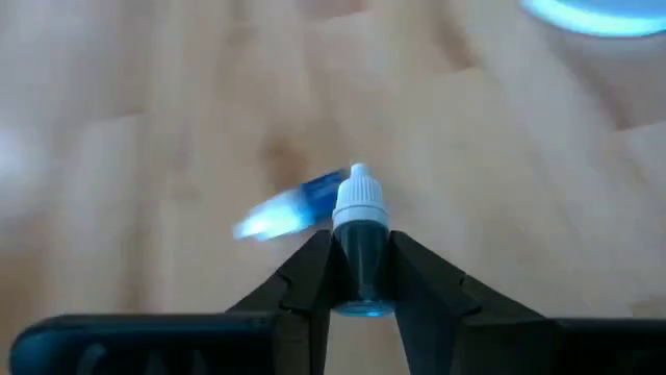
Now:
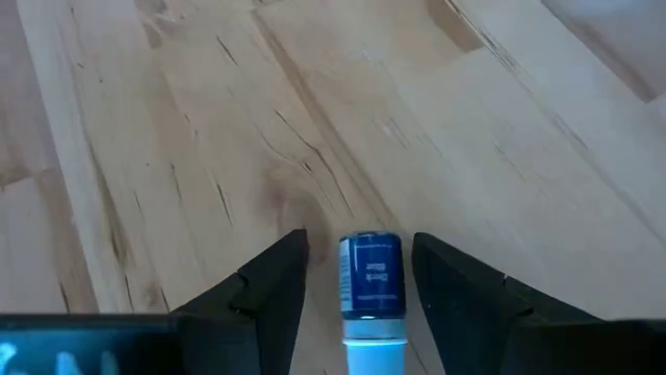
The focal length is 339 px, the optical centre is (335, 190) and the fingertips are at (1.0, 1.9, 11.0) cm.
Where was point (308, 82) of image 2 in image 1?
[327, 78]
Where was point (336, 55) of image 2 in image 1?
[355, 61]
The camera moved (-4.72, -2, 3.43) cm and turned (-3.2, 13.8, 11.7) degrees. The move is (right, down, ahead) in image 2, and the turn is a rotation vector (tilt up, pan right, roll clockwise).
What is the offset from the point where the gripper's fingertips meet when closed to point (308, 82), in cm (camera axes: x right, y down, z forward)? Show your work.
In image 1: (327, 78)
Lens distortion: small
Without the rotation = (327, 78) rotated by (3.2, -13.8, -11.7) degrees = (216, 64)
Disparity in x = 216 - 308 = -92 px
Pixels from centre = 216 - 335 = -119 px
Depth = (focal length * move right - pixels from centre * move ahead) / disparity = (339 * (-4.72) - (-119) * 3.43) / (-92) = (-1600.08 - (-408.17)) / (-92) = -1191.91 / (-92) = 13.0 cm
Right of the camera = (x - centre x) * depth / focal length = (308 - 335) * 13.0 / 339 = -1.0 cm
Down from the camera = (y - centre y) * depth / focal length = (82 - 190) * 13.0 / 339 = -4.1 cm
Offset = (right, down, depth) - fingertips = (-1.0, -4.1, 13.0) - (1.0, 1.9, 11.0) = (-2.0, -6.0, 2.0) cm
Between the fingers? no
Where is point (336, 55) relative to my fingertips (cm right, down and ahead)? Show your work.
In image 1: (355, 61)
Lens distortion: small
Without the rotation = (355, 61) rotated by (3.2, -13.8, -11.7) degrees = (242, 42)
Disparity in x = 242 - 336 = -94 px
Pixels from centre = 242 - 335 = -93 px
Depth = (focal length * move right - pixels from centre * move ahead) / disparity = (339 * (-4.72) - (-93) * 3.43) / (-94) = (-1600.08 - (-318.99)) / (-94) = -1281.09 / (-94) = 13.6 cm
Right of the camera = (x - centre x) * depth / focal length = (336 - 335) * 13.6 / 339 = 0.0 cm
Down from the camera = (y - centre y) * depth / focal length = (55 - 190) * 13.6 / 339 = -5.4 cm
Offset = (right, down, depth) - fingertips = (0.0, -5.4, 13.6) - (1.0, 1.9, 11.0) = (-1.0, -7.3, 2.6) cm
Between the fingers? no
